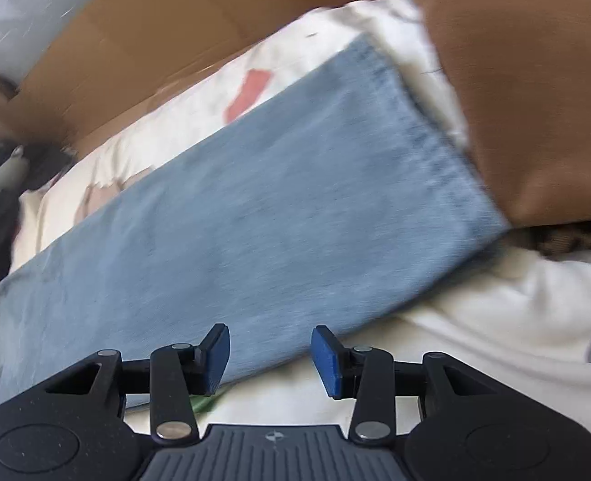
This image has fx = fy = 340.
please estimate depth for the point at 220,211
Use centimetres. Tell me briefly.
Approximately 26.8 centimeters.
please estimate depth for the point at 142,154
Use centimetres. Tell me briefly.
Approximately 39.5 centimeters.
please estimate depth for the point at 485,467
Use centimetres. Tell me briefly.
Approximately 4.0 centimeters.
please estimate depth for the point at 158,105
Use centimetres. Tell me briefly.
Approximately 49.4 centimeters.
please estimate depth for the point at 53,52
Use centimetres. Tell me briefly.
Approximately 43.7 centimeters.
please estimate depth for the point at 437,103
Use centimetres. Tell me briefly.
Approximately 21.4 centimeters.
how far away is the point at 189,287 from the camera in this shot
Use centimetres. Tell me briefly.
I'd estimate 24.8 centimeters.
